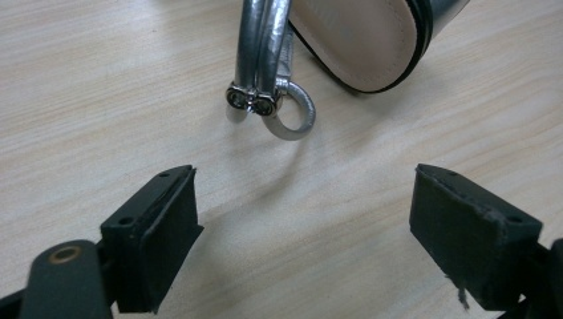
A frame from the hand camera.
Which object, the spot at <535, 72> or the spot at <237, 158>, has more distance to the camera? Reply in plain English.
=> It would be the spot at <535, 72>.
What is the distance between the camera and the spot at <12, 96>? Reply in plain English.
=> Around 12.9 centimetres.
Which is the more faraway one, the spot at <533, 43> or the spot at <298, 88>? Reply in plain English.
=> The spot at <533, 43>.
